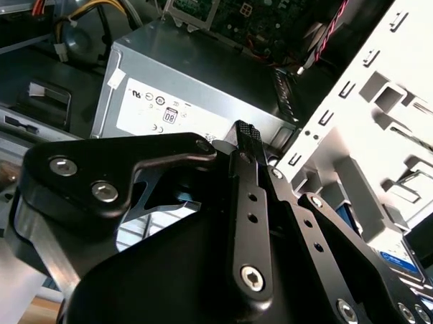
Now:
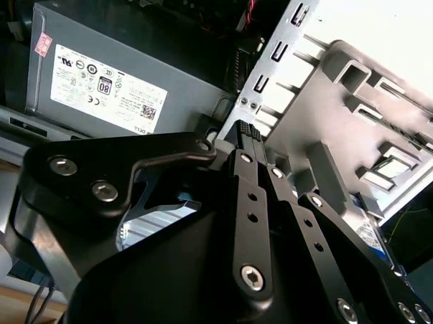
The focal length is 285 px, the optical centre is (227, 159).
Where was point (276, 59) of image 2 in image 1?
[343, 96]
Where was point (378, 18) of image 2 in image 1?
[412, 41]
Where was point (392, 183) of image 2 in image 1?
[417, 196]
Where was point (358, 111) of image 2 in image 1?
[390, 129]
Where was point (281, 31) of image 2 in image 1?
[350, 72]
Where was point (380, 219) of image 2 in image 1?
[405, 231]
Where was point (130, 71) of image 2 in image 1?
[196, 102]
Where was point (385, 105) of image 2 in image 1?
[417, 124]
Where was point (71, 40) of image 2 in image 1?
[143, 74]
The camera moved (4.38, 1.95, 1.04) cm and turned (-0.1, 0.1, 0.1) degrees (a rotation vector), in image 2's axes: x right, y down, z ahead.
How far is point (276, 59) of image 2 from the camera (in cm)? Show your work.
Same point in image 1: (343, 96)
Lens distortion: small
With the camera's turn undone = (343, 96) rotated by (0.1, -0.1, -0.1) degrees = (342, 95)
Parallax in x = 342 − 276 = 66 px
Pixels from centre = 342 − 227 = 115 px
Depth = (focal length × move right − pixels from centre × move ahead) ÷ parallax = (285 × 4.38 − 115 × 1.04) ÷ 66 = (1248.3 − 119.6) ÷ 66 = 1128.7 ÷ 66 = 17.1 cm
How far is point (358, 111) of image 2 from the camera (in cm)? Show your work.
Same point in image 1: (390, 129)
Lens distortion: small
With the camera's turn undone = (390, 129) rotated by (0.1, -0.1, -0.1) degrees = (389, 128)
Parallax in x = 389 − 358 = 31 px
Pixels from centre = 389 − 227 = 162 px
Depth = (focal length × move right − pixels from centre × move ahead) ÷ parallax = (285 × 4.38 − 162 × 1.04) ÷ 31 = (1248.3 − 168.48) ÷ 31 = 1079.82 ÷ 31 = 34.8 cm
